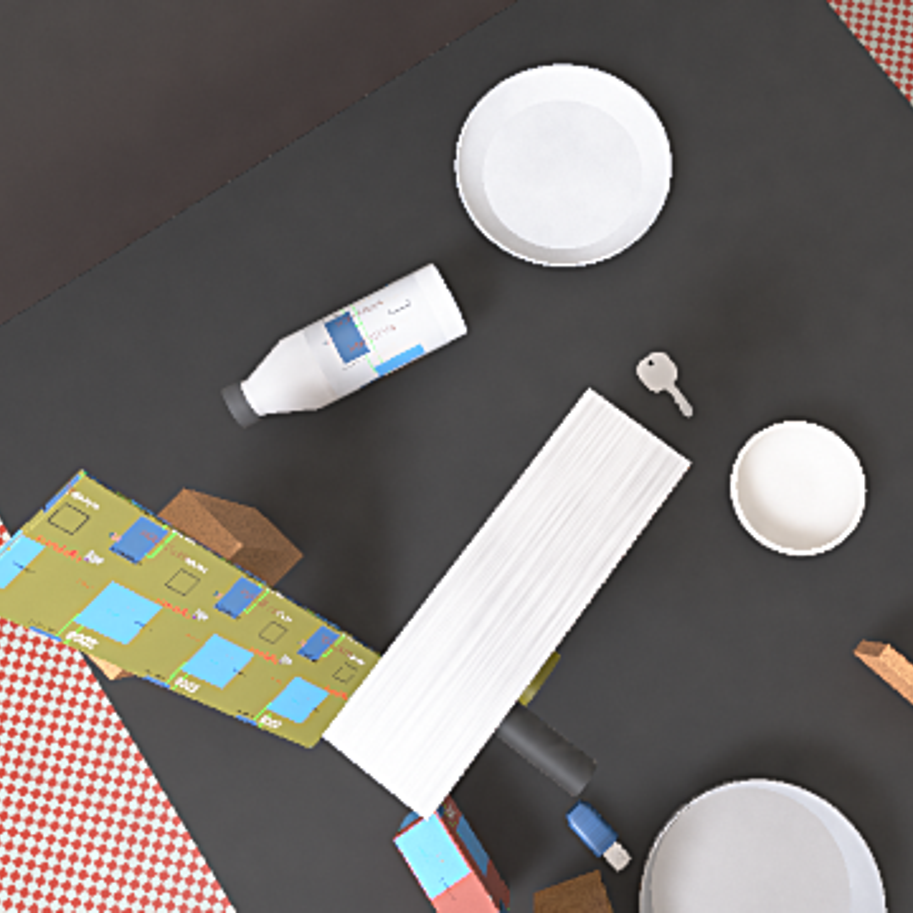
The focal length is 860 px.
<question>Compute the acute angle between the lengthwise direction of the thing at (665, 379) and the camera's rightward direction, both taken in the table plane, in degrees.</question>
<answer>55</answer>
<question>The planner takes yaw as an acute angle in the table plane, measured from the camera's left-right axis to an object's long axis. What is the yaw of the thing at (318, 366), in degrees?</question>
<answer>27</answer>
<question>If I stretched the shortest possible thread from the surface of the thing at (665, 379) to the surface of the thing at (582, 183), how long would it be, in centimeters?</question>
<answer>7.4</answer>
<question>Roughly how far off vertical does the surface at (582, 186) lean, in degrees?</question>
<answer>90</answer>
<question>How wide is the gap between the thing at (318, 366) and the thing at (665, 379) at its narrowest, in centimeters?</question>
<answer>12.3</answer>
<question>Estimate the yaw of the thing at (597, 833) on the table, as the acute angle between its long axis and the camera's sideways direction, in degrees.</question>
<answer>47</answer>
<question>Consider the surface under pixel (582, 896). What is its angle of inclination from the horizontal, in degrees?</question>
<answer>90</answer>
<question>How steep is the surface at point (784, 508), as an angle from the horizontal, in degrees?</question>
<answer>0</answer>
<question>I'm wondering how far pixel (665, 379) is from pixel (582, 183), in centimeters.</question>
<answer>15.8</answer>
